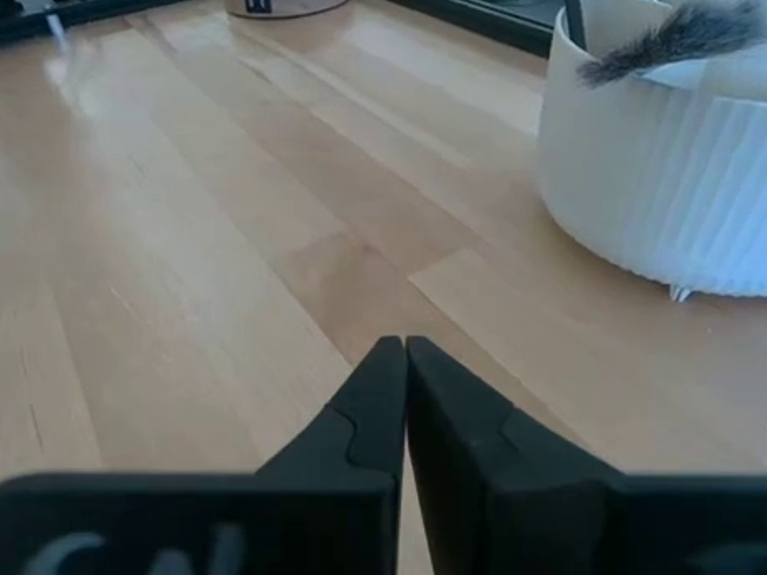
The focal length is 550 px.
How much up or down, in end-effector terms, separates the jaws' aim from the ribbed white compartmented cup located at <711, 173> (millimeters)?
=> Around 27 mm up, I think.
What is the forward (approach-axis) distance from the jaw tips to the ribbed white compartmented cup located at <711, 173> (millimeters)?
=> 65 mm forward.
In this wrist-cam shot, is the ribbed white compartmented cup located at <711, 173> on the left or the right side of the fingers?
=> Right, no doubt.
